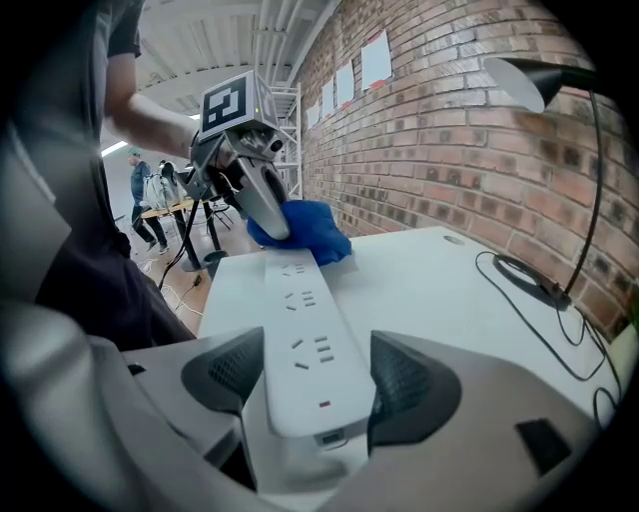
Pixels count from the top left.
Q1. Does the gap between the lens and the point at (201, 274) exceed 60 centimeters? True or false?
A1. true

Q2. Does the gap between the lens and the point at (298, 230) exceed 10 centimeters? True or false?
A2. true

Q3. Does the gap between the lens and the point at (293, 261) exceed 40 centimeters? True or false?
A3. false

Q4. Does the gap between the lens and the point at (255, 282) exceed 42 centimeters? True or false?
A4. false

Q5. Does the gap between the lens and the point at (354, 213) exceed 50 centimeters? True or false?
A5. true

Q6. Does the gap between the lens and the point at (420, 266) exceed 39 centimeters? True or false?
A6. false

